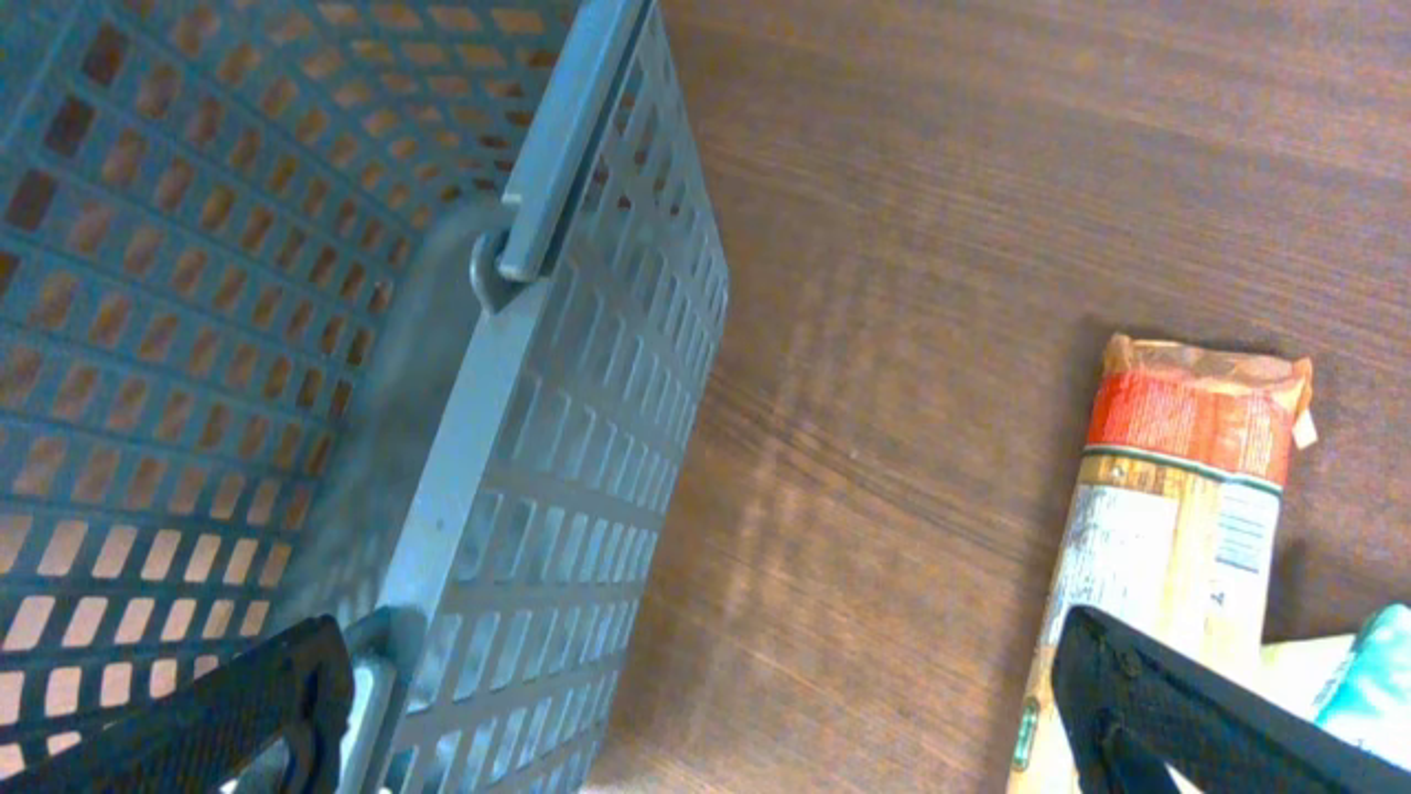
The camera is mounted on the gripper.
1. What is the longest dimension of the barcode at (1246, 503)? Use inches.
1.5 inches
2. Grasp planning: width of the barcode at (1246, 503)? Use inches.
1.0 inches
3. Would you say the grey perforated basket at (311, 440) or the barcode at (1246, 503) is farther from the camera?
the grey perforated basket
